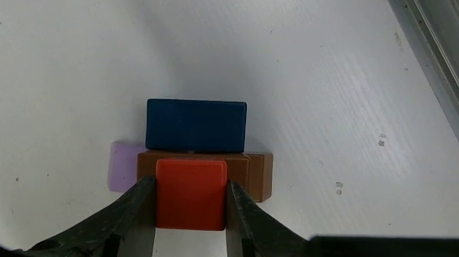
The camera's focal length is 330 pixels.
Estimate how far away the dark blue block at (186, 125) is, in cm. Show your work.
Physical size ~ 5.8 cm
Edges: (147, 124), (244, 128)
Size in pixels = sqrt((244 - 147)**2 + (128 - 124)**2) = 97 px
Depth = focal length * physical size / size in pixels = 330 * 5.8 / 97 = 19.7 cm
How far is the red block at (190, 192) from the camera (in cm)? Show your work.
Physical size ~ 2.9 cm
Edges: (189, 228), (192, 159)
Size in pixels = sqrt((192 - 189)**2 + (228 - 159)**2) = 69 px
Depth = focal length * physical size / size in pixels = 330 * 2.9 / 69 = 13.9 cm
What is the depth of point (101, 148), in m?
0.228
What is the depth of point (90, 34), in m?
0.225
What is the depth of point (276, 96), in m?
0.221
